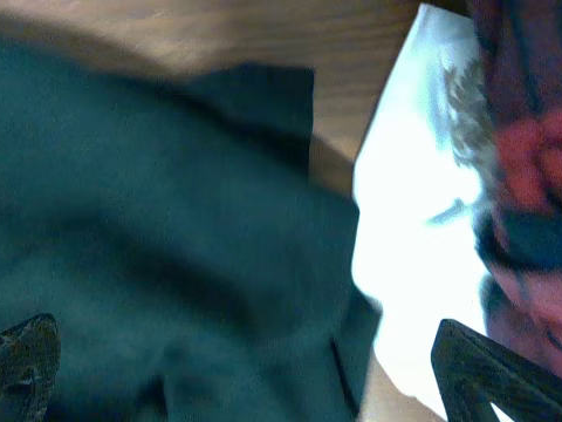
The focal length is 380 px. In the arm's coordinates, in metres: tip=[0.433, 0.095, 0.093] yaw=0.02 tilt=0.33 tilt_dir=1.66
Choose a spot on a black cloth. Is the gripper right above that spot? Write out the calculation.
Black cloth: at (98, 199)
Going straight down, the gripper lands at: (250, 256)
Gap right in the image ≈ -0.077 m
Gap up in the image ≈ 0.030 m
Image right, in the arm's axes = (cos(yaw), sin(yaw)) = (cos(0.02), sin(0.02)) = (1.000, 0.020)
Image up, in the arm's axes = (-sin(yaw), cos(yaw)) = (-0.020, 1.000)
Move = gap right × image right + gap up × image up = -0.077 × (1.000, 0.020) + 0.030 × (-0.020, 1.000) = (-0.078, 0.028) m
Goal = tip + move = (0.433, 0.095) + (-0.078, 0.028) = (0.355, 0.123) m
Length of the move = √((-0.078)² + 0.028²) = 0.083 m
Lined up (within 0.02 m)? 0.083 ≥ 0.02, so no
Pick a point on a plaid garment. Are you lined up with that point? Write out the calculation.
Plaid garment: at (550, 236)
Going straight down, the gripper lands at: (250, 256)
Gap right in the image ≈ 0.105 m
Gap up in the image ≈ 0.022 m
Image right, in the arm's axes = (cos(yaw), sin(yaw)) = (cos(0.02), sin(0.02)) = (1.000, 0.020)
Image up, in the arm's axes = (-sin(yaw), cos(yaw)) = (-0.020, 1.000)
Move = gap right × image right + gap up × image up = 0.105 × (1.000, 0.020) + 0.022 × (-0.020, 1.000) = (0.105, 0.024) m
Goal = tip + move = (0.433, 0.095) + (0.105, 0.024) = (0.538, 0.119) m
Length of the move = √(0.105² + 0.024²) = 0.108 m
Lined up (within 0.02 m)? 0.108 ≥ 0.02, so no
